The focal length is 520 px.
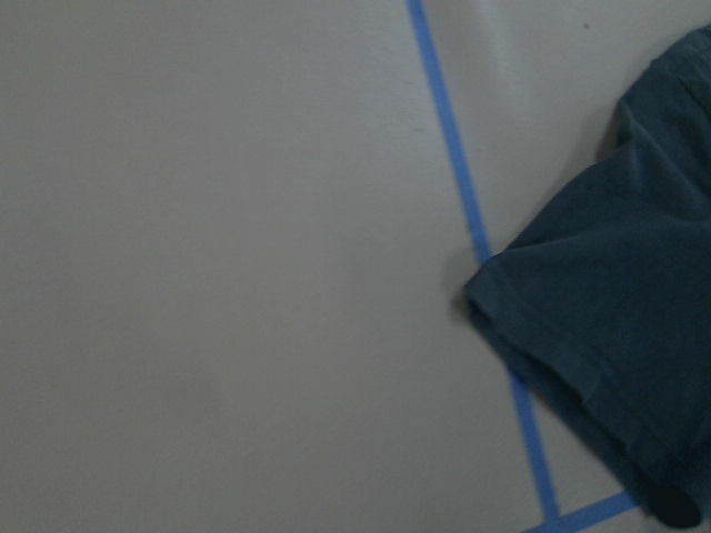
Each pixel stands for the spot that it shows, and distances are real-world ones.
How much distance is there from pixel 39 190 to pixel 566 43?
0.324 meters

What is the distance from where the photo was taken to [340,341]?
264mm

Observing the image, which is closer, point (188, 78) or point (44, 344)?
point (44, 344)

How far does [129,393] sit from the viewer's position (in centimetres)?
23.8

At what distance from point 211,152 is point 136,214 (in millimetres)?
50

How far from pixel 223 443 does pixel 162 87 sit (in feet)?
0.606

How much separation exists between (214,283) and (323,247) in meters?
0.059

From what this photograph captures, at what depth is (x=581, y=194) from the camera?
31.1cm

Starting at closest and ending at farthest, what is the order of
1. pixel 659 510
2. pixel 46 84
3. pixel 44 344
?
pixel 44 344, pixel 46 84, pixel 659 510

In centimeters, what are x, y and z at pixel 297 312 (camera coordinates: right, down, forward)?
(-3.0, 2.2, 26.3)

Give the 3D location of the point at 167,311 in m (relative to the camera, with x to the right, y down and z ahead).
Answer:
(-0.091, 0.020, 0.249)

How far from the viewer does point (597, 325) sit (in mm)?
297

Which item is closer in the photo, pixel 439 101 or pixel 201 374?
pixel 201 374

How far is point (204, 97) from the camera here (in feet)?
0.906

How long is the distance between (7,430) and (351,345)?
0.519ft

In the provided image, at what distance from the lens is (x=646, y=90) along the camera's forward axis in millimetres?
340

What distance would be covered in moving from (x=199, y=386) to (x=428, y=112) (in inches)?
7.79

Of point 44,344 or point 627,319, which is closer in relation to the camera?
point 44,344

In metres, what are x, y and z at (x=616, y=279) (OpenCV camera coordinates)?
(0.154, 0.006, 0.305)

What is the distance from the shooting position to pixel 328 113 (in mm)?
290

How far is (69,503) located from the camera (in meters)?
0.223

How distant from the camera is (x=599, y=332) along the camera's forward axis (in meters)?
0.296

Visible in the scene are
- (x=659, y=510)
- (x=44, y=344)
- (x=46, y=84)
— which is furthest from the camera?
(x=659, y=510)
